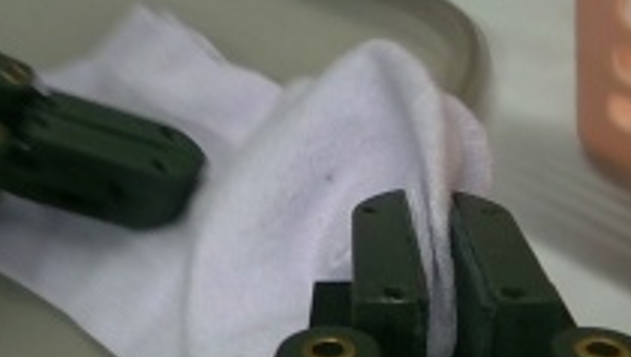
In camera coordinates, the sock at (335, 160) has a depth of 12.5 centimeters.
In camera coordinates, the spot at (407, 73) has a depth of 11.3 centimeters.
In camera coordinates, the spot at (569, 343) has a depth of 6.8 centimeters.
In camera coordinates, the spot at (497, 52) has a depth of 18.6 centimeters.
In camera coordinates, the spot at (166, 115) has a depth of 19.4 centimeters.
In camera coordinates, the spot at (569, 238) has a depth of 14.8 centimeters.
